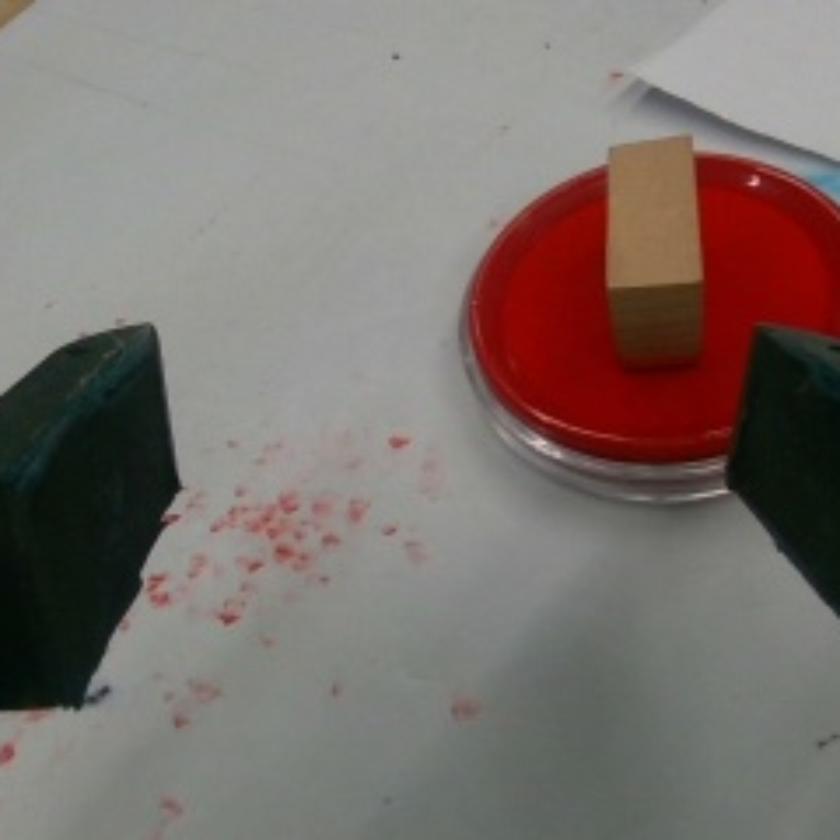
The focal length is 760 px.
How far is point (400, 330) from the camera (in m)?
0.181
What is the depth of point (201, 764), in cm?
13.8
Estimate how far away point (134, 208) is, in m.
0.244
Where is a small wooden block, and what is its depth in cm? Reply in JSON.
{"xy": [652, 271], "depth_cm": 12.2}
